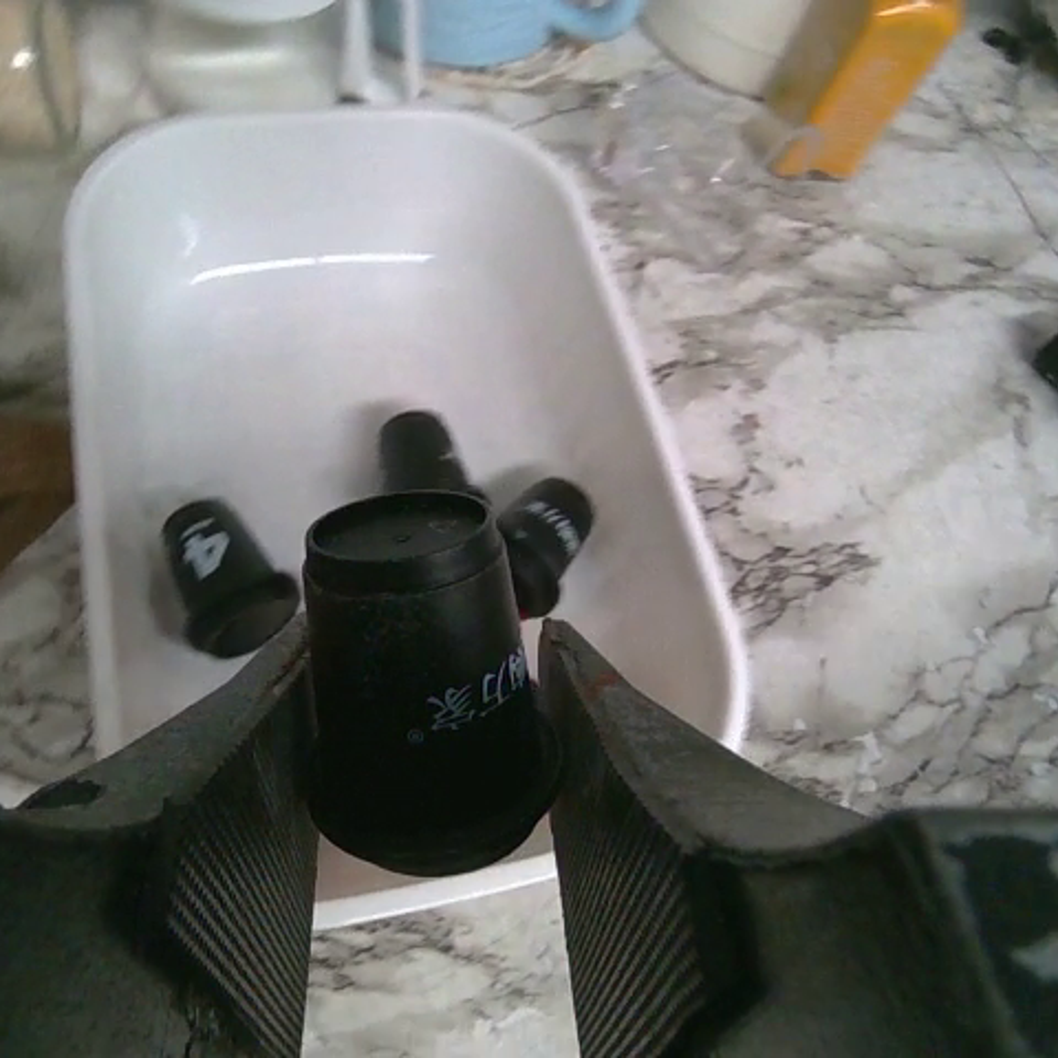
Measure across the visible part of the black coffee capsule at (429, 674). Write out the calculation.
Real size ~ 5.9 cm
Edge pixels: (420, 492), (439, 875)
Size in the image = sqrt((439 - 420)**2 + (875 - 492)**2) = 383 px
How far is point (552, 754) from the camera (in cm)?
13.4
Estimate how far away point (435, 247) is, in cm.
33.1
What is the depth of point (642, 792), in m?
0.076
